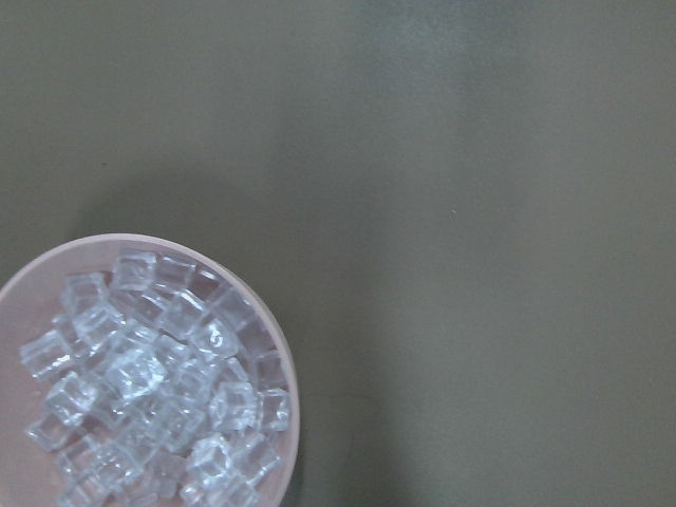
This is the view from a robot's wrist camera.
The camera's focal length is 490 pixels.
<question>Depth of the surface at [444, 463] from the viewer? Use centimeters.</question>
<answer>It's 35.4 centimeters away.</answer>
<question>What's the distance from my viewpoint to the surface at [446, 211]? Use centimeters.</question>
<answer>The surface at [446, 211] sits about 34.9 centimeters away.</answer>
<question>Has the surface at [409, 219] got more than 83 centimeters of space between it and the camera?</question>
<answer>No.</answer>
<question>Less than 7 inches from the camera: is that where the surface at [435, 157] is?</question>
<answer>No.</answer>
